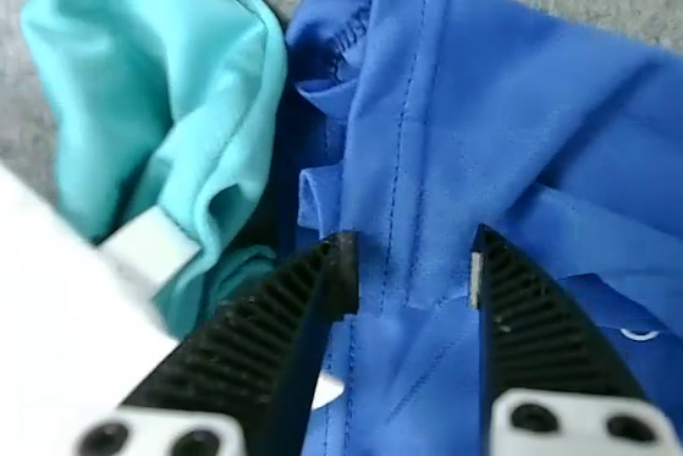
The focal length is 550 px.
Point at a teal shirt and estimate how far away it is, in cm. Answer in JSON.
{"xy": [148, 76], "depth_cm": 14.4}
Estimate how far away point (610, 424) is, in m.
0.07
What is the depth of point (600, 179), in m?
0.14
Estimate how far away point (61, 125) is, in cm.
12.9
